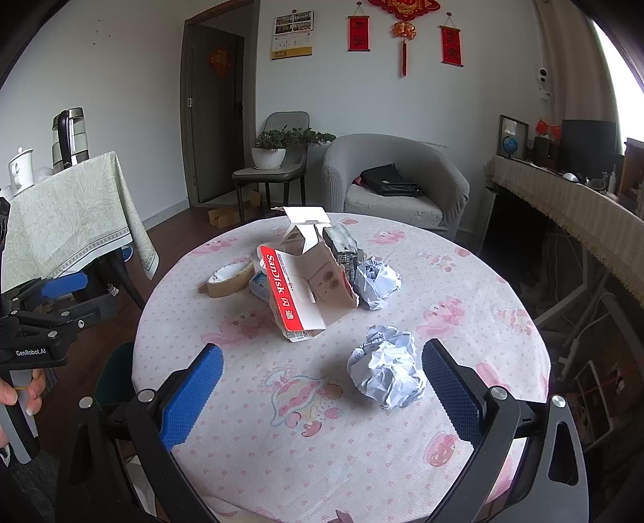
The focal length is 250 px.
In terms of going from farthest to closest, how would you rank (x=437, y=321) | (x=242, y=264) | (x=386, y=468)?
(x=242, y=264) > (x=437, y=321) > (x=386, y=468)

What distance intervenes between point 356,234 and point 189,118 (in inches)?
95.42

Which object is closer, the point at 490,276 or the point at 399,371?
the point at 399,371

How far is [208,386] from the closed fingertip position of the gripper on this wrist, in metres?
0.064

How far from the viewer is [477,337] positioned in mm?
213

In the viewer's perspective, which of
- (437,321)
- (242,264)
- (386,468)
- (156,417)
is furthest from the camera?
(242,264)

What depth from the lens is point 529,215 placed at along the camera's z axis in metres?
1.095

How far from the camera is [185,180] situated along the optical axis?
2.098m

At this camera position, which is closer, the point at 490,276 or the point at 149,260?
the point at 490,276

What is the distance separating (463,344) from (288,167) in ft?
4.958

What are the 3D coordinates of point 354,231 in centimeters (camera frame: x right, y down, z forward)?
(5.7, -6.8, 42.1)

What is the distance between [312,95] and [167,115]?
1370 millimetres

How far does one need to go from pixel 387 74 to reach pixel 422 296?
1646 mm

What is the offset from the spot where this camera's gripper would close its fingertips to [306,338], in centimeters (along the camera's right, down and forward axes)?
(-1.5, 2.4, 9.1)

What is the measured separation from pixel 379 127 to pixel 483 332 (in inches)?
62.83

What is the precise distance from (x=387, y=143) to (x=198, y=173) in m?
1.892

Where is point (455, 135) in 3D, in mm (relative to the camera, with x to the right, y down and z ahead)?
(885, -898, 1279)

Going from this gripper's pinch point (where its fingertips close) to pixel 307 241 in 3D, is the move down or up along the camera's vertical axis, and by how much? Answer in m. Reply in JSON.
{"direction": "up", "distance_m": 0.073}

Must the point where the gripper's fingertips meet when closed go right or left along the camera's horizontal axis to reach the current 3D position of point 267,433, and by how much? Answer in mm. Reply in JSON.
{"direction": "left", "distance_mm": 38}

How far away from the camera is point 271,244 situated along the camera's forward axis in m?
0.347

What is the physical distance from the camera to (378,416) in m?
0.155

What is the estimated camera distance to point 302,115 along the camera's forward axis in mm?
1480

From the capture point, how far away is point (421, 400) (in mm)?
163

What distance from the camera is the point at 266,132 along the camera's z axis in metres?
1.313

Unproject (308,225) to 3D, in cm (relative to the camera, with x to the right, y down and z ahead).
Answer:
(-1.8, -6.1, 32.4)

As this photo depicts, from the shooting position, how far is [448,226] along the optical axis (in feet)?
3.520

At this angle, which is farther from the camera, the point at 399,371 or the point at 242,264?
the point at 242,264
